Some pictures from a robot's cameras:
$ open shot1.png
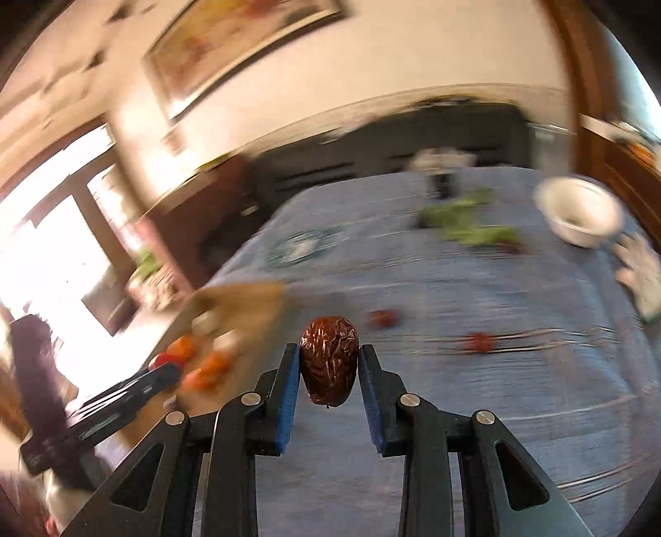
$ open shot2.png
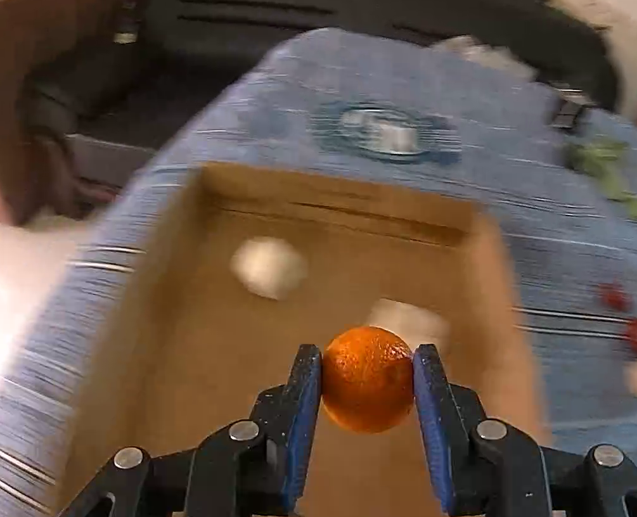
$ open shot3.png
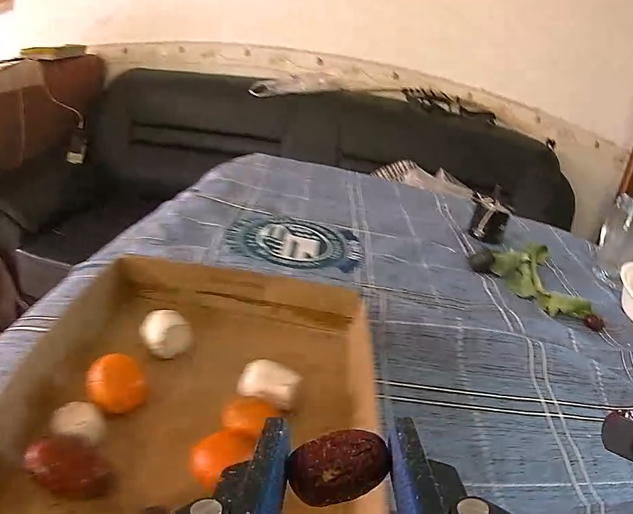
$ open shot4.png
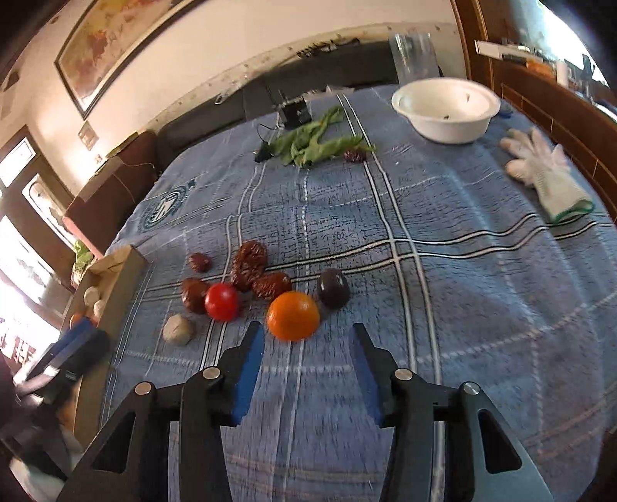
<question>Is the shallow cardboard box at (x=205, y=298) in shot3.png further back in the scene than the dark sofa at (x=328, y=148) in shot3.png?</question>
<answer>no</answer>
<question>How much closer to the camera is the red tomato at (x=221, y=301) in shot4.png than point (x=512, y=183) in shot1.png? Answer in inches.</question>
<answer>9.3 inches</answer>
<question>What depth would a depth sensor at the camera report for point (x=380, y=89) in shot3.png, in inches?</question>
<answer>approximately 58.1 inches</answer>
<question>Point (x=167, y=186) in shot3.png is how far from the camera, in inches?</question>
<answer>approximately 55.7 inches</answer>
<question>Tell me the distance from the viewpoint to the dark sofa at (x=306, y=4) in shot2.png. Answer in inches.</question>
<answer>approximately 43.7 inches</answer>
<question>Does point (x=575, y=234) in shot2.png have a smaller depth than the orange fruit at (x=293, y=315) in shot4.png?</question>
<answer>no</answer>
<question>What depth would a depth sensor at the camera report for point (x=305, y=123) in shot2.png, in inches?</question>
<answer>approximately 14.4 inches</answer>
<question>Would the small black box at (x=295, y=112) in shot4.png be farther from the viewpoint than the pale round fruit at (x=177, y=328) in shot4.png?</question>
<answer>yes</answer>
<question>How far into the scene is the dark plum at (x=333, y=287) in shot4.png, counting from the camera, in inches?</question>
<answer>approximately 5.9 inches</answer>
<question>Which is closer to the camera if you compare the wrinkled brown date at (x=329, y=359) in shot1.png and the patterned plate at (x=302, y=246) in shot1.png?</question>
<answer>the wrinkled brown date</answer>
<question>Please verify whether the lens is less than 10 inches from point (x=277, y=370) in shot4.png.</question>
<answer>yes</answer>
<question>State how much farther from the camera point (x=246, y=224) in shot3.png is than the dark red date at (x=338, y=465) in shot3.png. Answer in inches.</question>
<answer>approximately 15.3 inches</answer>
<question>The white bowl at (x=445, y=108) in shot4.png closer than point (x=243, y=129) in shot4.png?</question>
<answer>yes</answer>
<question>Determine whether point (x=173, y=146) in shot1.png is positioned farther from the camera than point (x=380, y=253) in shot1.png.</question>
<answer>yes</answer>
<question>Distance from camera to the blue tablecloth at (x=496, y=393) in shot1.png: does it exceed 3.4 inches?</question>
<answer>yes</answer>
